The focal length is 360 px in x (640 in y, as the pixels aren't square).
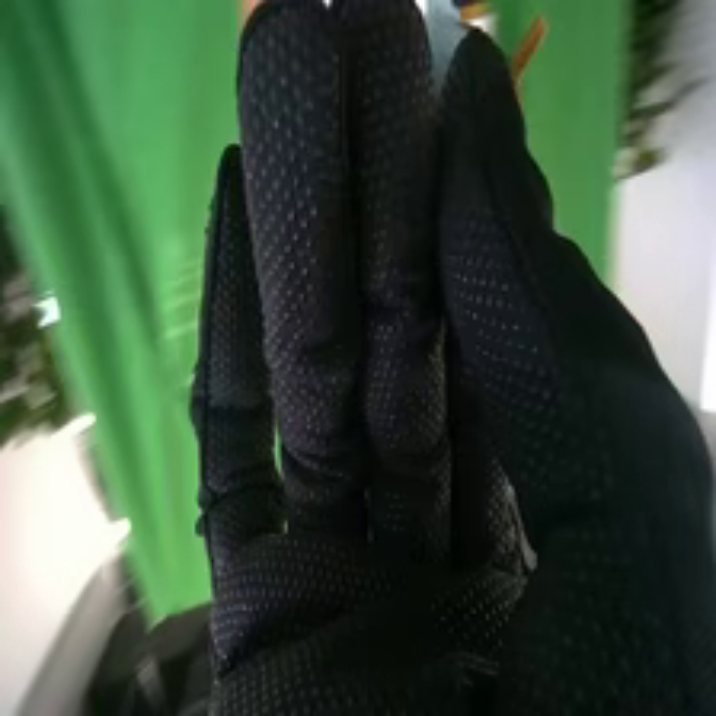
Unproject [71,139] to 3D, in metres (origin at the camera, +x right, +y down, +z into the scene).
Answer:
(-0.809, -0.340, 0.998)

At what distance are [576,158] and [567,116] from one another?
0.250 feet

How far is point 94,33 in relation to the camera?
921 mm

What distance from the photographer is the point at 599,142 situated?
102.9 centimetres

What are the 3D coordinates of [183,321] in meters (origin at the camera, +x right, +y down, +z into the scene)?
(-0.536, -0.058, 1.085)

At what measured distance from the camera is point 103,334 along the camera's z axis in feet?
3.569

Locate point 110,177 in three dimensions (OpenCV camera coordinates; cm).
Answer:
(-70.7, -28.2, 100.6)

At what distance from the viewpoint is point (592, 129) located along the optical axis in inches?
40.26

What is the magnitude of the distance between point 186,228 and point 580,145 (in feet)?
3.762

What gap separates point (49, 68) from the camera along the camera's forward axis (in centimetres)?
95.5

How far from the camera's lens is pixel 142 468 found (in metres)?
1.178

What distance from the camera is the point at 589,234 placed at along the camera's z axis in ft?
3.592

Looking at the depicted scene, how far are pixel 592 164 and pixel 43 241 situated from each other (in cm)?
157.7

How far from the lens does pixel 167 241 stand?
1039 millimetres

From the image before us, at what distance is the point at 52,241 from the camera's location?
1.013 m

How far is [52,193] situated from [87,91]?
198 millimetres

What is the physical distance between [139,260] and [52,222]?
227 millimetres

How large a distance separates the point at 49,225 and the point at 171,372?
0.386 meters
